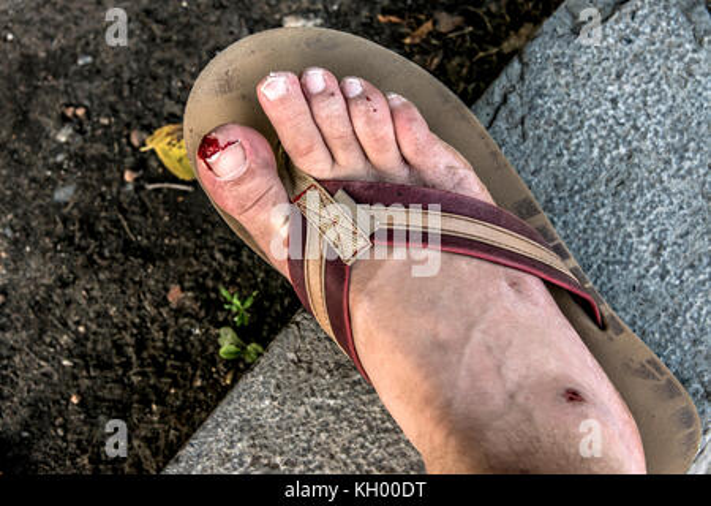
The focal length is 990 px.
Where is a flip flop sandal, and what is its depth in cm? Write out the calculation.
Pixel: (430, 219)
Edge pixels: (217, 57), (695, 418)
Apparent span = sqrt((695 - 217)**2 + (418 - 57)**2) = 599 px
True span ~ 27.4 cm
Depth = focal length * true span / apparent span = 990 * 27.4 / 599 = 45.3 cm
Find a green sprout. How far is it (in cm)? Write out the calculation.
Pixel: (231, 336)
Edge pixels: (234, 294), (239, 358)
Apparent span = sqrt((239 - 234)**2 + (358 - 294)**2) = 64 px
True span ~ 3.3 cm
Depth = focal length * true span / apparent span = 990 * 3.3 / 64 = 51.0 cm
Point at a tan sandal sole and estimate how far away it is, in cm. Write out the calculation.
Pixel: (498, 176)
Edge pixels: (247, 38), (697, 418)
Apparent span = sqrt((697 - 247)**2 + (418 - 38)**2) = 589 px
True span ~ 27.9 cm
Depth = focal length * true span / apparent span = 990 * 27.9 / 589 = 46.9 cm
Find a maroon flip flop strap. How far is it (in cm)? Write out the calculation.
Pixel: (432, 237)
Edge pixels: (289, 256), (545, 241)
Apparent span = sqrt((545 - 289)**2 + (256 - 241)**2) = 256 px
True span ~ 11.5 cm
Depth = focal length * true span / apparent span = 990 * 11.5 / 256 = 44.5 cm
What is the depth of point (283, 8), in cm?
54.8
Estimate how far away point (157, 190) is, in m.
0.540
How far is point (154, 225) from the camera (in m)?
0.538
